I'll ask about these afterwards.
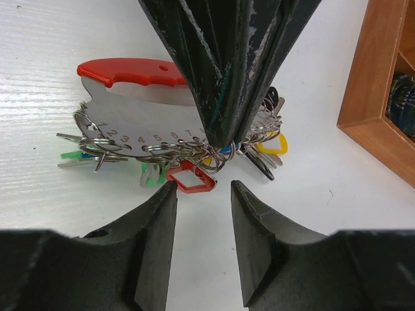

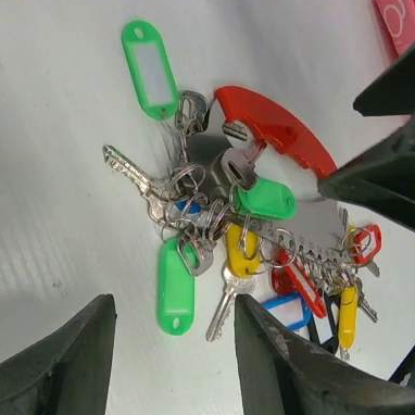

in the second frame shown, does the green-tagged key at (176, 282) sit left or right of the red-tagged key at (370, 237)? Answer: Left.
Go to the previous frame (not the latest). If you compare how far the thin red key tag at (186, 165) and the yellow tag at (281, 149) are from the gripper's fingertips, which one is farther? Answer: The yellow tag.
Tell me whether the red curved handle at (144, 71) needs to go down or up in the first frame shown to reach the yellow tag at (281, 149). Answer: Down.
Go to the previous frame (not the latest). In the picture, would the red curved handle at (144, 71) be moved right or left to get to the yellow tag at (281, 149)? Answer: Right.
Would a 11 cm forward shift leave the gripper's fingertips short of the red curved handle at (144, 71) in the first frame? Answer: No.
